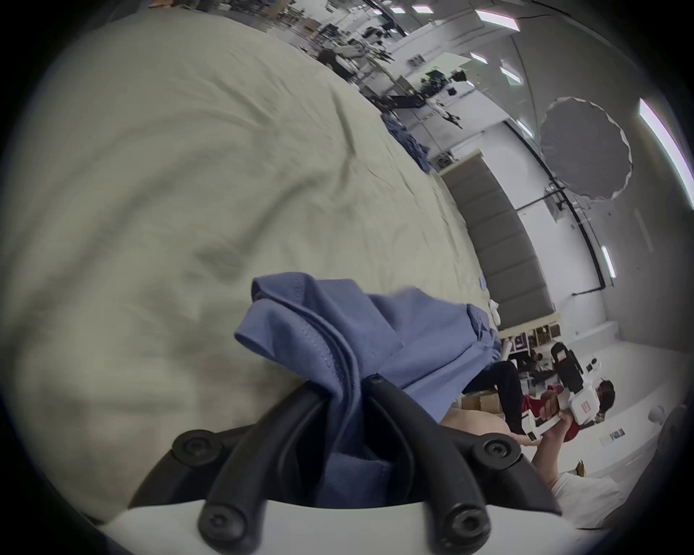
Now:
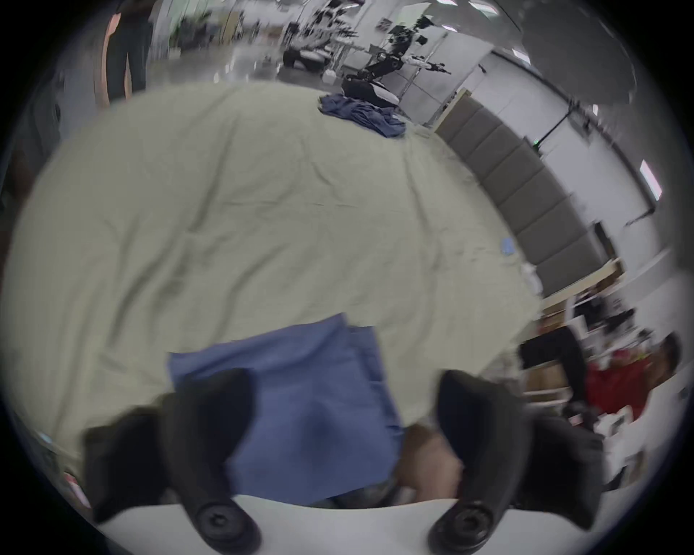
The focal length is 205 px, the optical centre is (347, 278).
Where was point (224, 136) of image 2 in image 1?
[338, 105]
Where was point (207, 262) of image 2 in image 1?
[369, 210]
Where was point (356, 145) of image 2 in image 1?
[412, 169]
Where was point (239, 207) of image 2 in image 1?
[375, 178]
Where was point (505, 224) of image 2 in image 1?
[480, 267]
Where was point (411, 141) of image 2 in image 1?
[433, 179]
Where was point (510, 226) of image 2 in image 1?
[483, 269]
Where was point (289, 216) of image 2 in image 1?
[403, 205]
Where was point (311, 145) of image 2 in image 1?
[393, 154]
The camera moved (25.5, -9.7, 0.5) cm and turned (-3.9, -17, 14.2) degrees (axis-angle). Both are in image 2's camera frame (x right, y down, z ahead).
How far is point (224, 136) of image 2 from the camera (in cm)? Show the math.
In image 1: (338, 105)
Lens distortion: too large to triangulate
Depth by eye ≈ 33.0 cm
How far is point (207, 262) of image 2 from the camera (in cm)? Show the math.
In image 1: (369, 210)
Lens distortion: too large to triangulate
Depth by eye ≈ 22.5 cm
